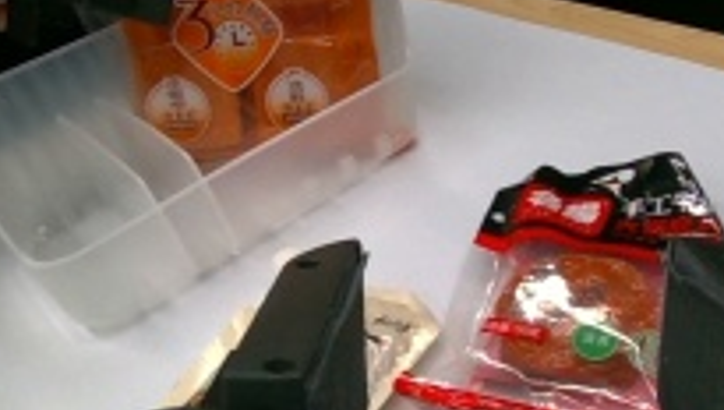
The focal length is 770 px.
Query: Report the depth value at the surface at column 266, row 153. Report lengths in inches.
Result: Around 15.2in.
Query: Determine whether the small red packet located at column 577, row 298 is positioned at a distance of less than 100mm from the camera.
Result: No
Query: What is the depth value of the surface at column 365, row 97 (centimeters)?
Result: I'd say 41.1cm.
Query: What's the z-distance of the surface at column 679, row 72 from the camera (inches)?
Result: Roughly 17.6in.
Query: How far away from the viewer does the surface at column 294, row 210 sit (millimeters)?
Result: Estimated at 416mm.
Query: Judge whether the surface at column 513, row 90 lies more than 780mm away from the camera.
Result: No
